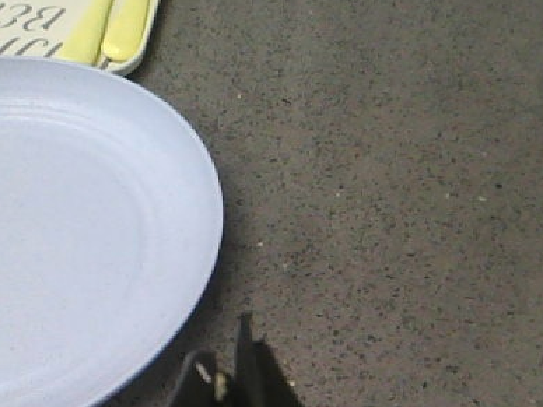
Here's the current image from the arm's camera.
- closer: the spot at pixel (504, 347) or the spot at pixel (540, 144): the spot at pixel (504, 347)
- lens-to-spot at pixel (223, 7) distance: 467 millimeters
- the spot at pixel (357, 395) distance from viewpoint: 282 millimeters
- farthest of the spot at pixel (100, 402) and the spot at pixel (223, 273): the spot at pixel (223, 273)
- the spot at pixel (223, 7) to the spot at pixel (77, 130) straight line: 158 millimeters
